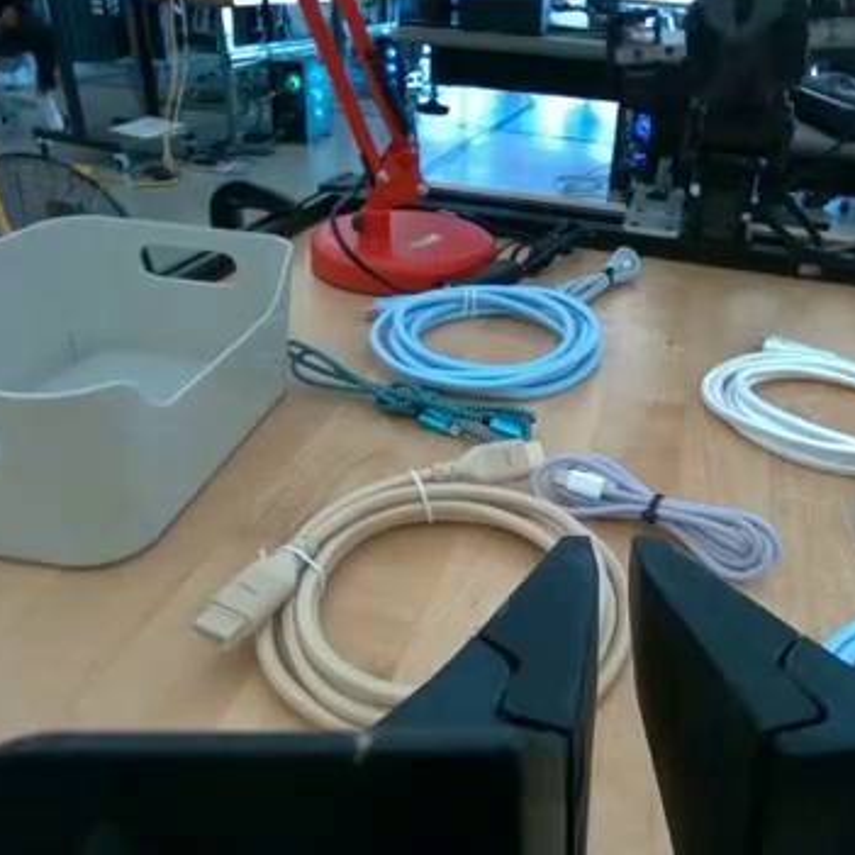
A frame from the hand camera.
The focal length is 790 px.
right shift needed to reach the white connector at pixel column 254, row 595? no
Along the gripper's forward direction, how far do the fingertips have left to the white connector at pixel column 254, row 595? 5.5 in
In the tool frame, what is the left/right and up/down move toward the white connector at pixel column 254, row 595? 4.2 in left; 3.7 in down
